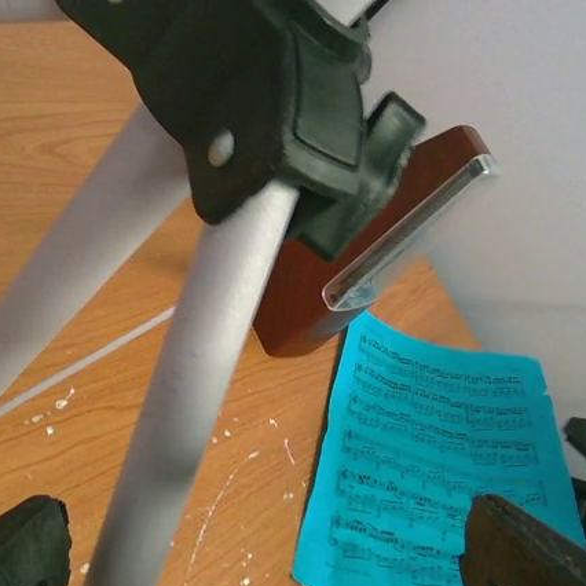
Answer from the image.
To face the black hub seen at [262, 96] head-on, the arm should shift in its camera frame up.
